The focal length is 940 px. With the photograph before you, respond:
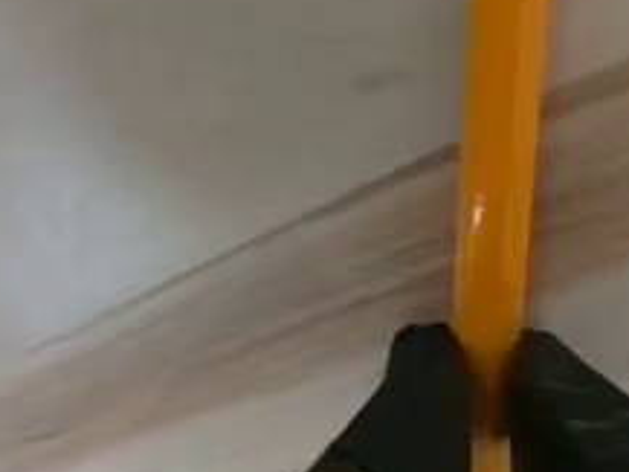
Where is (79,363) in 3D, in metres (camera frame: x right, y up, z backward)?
(-0.028, -0.015, -0.117)

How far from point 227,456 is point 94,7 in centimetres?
5.6

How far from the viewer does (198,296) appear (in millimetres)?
109

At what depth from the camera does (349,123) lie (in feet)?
0.314

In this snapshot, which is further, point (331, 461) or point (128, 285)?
point (128, 285)

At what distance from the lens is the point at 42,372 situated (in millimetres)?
119

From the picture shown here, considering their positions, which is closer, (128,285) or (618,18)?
(618,18)

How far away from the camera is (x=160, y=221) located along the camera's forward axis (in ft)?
0.346

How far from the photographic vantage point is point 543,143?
0.092 m

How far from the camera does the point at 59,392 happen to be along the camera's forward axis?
12.0cm

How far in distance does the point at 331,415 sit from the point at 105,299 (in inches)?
1.17

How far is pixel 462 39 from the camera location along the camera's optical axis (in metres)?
0.089

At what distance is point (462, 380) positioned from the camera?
90mm

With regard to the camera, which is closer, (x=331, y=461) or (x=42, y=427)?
(x=331, y=461)

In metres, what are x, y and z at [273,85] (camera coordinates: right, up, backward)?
(-0.004, 0.015, -0.096)

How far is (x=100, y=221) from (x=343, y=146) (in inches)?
1.17

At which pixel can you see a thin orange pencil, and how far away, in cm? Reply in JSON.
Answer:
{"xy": [502, 1], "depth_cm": 8.4}
